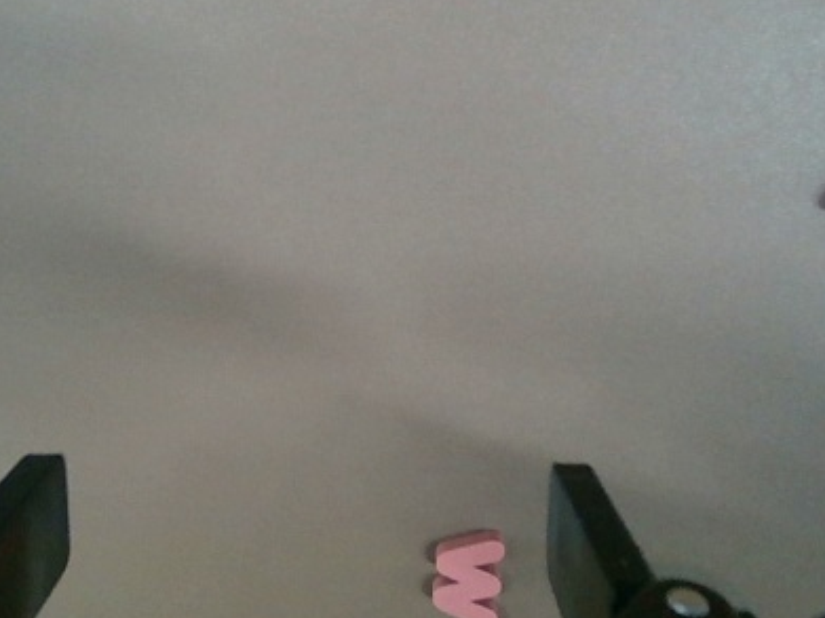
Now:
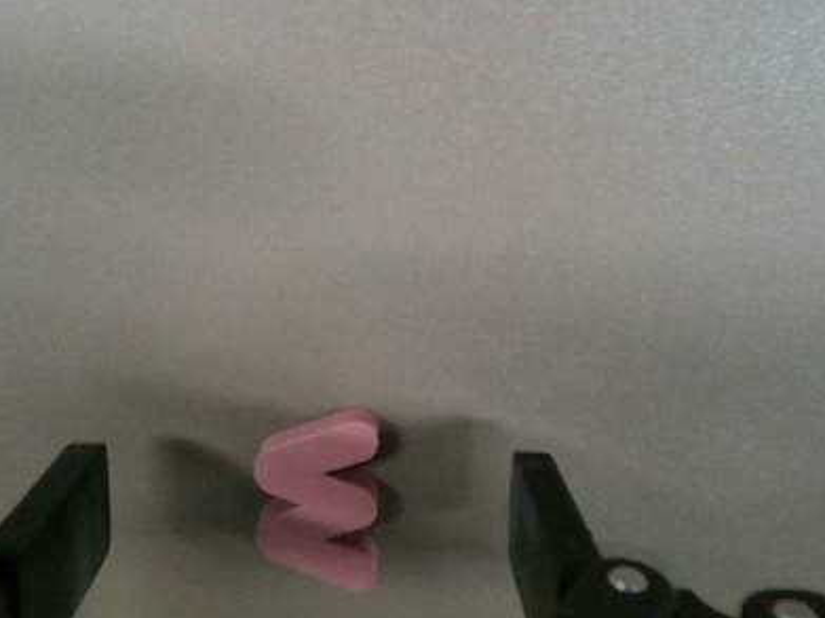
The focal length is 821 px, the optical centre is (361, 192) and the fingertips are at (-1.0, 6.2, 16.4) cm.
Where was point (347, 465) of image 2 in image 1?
[487, 563]
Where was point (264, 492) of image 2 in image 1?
[435, 572]
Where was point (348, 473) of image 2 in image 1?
[487, 567]
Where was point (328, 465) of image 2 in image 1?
[475, 562]
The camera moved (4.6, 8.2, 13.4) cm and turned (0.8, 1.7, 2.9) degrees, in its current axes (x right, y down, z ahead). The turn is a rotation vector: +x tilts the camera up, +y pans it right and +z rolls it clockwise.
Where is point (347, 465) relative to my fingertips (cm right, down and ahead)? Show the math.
In image 1: (487, 563)
Lens distortion: small
Corrected for the turn = (487, 563) rotated by (-0.8, -1.7, -2.9) degrees = (482, 569)
Shift in x = 482 - 347 = 135 px
Pixels from centre = 482 - 361 = 121 px
Depth = (focal length * move right - pixels from centre * move ahead) / shift = (821 * 4.6 - 121 * 13.4) / 135 = (3776.6 - 1621.4) / 135 = 2155.2 / 135 = 16.0 cm
Right of the camera = (x - centre x) * depth / focal length = (347 - 361) * 16.0 / 821 = -0.3 cm
Down from the camera = (y - centre y) * depth / focal length = (465 - 192) * 16.0 / 821 = 5.3 cm
From the fingertips = (right, down, depth) - fingertips = (-0.3, 5.3, 16.0) - (-1.0, 6.2, 16.4) = (0.7, -0.9, -0.4) cm
Between the fingers? yes
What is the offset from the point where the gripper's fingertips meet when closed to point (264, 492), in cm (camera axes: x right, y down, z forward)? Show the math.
In image 1: (435, 572)
Lens distortion: small
Corrected for the turn = (435, 572) rotated by (-0.8, -1.7, -2.9) degrees = (430, 581)
Shift in x = 430 - 264 = 166 px
Pixels from centre = 430 - 361 = 69 px
Depth = (focal length * move right - pixels from centre * move ahead) / shift = (821 * 4.6 - 69 * 13.4) / 166 = (3776.6 - 924.6) / 166 = 2852 / 166 = 17.2 cm
Right of the camera = (x - centre x) * depth / focal length = (264 - 361) * 17.2 / 821 = -2.0 cm
Down from the camera = (y - centre y) * depth / focal length = (492 - 192) * 17.2 / 821 = 6.3 cm
From the fingertips = (right, down, depth) - fingertips = (-2.0, 6.3, 17.2) - (-1.0, 6.2, 16.4) = (-1.0, 0.1, 0.8) cm
Between the fingers? maybe
